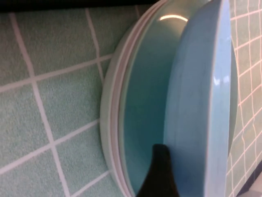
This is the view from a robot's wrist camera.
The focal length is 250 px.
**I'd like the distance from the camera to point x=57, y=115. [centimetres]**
About 15.4 centimetres

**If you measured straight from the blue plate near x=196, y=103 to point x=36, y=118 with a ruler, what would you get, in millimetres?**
About 90 millimetres

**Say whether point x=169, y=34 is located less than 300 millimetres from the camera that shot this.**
Yes

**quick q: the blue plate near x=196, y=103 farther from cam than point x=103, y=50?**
No

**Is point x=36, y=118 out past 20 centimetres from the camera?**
No

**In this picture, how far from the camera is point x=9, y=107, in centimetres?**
About 13.4 centimetres

